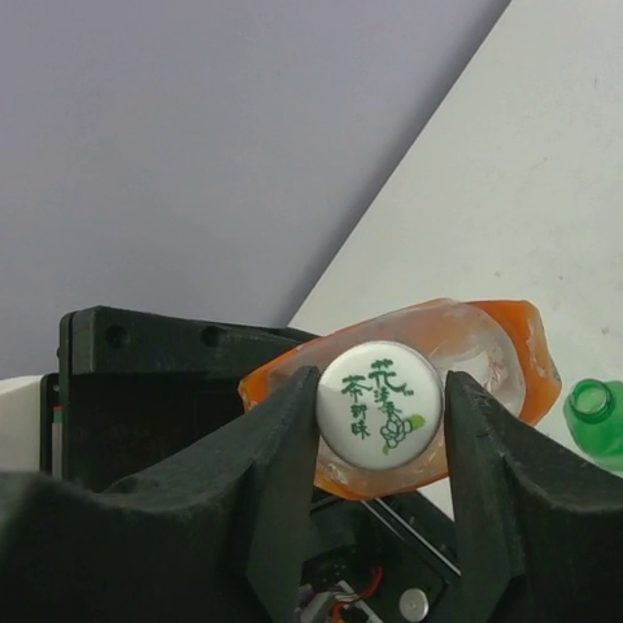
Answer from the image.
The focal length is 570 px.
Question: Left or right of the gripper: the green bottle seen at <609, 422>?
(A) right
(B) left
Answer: A

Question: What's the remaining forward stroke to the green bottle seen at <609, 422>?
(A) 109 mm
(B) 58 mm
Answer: A

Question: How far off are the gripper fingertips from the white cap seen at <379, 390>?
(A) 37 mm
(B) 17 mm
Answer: B

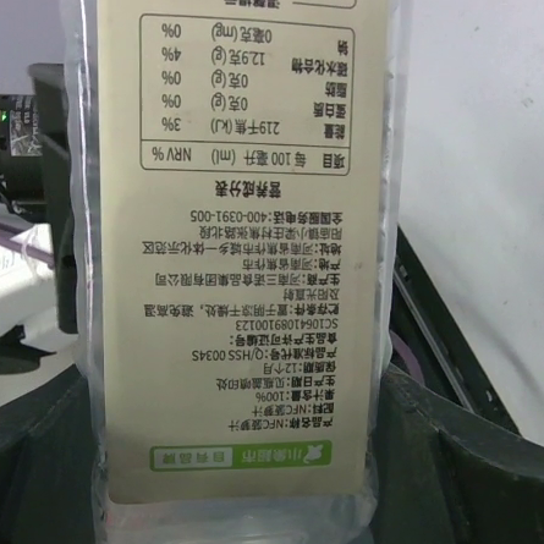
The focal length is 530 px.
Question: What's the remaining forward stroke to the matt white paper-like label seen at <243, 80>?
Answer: 14 mm

